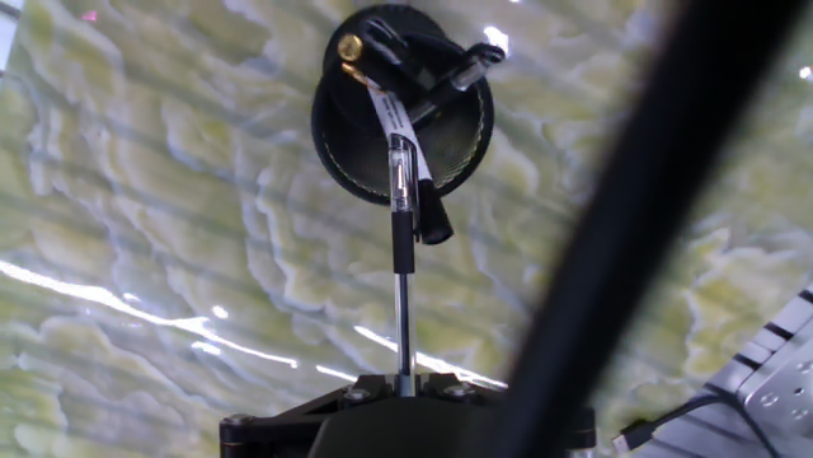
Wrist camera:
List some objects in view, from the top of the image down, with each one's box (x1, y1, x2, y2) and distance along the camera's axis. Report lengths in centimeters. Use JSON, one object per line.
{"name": "black leather pen holder", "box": [311, 5, 494, 205], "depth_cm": 29.0}
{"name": "silver metal device", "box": [638, 285, 813, 458], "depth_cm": 53.3}
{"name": "black USB cable", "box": [612, 391, 781, 458], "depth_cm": 54.6}

